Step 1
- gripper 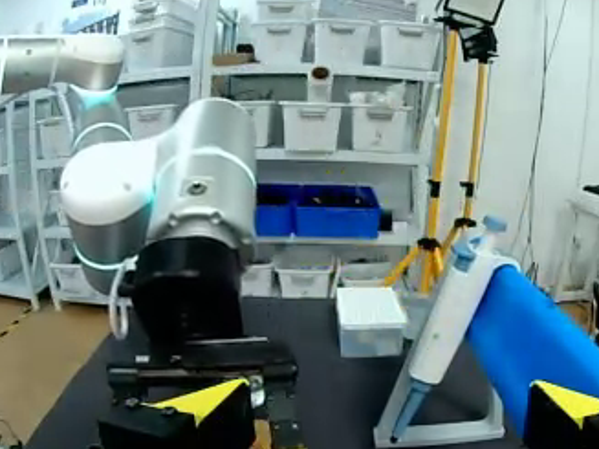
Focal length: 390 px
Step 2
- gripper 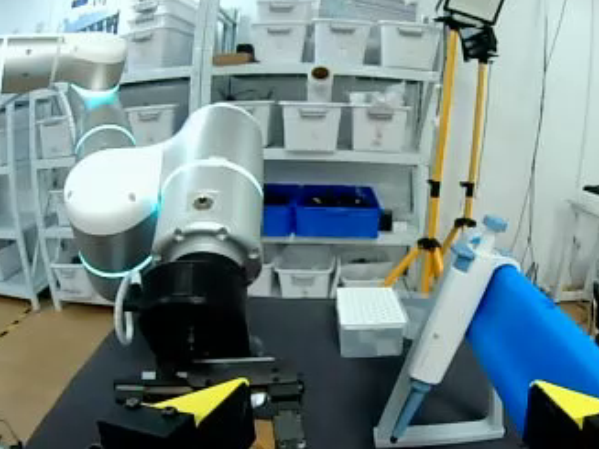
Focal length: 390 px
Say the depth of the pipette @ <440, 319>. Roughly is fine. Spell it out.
twenty-seven centimetres
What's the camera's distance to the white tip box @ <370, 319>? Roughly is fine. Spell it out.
fifty-eight centimetres
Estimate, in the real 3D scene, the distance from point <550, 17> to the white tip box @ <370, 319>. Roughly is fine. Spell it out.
two hundred fifty-nine centimetres
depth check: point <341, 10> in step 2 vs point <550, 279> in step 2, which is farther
point <550, 279> in step 2
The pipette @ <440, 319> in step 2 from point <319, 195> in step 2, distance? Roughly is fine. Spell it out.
two hundred one centimetres
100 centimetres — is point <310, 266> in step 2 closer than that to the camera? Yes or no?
no
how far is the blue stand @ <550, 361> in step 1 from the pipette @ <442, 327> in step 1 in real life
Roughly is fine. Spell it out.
eleven centimetres
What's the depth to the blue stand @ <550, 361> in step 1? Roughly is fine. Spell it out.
sixteen centimetres
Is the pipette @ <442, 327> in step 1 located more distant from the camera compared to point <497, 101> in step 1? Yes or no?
no
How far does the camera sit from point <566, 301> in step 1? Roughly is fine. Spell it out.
two hundred twenty-two centimetres
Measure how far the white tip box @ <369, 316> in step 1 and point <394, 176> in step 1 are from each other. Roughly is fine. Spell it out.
one hundred eighty-nine centimetres
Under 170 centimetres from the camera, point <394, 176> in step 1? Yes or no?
no
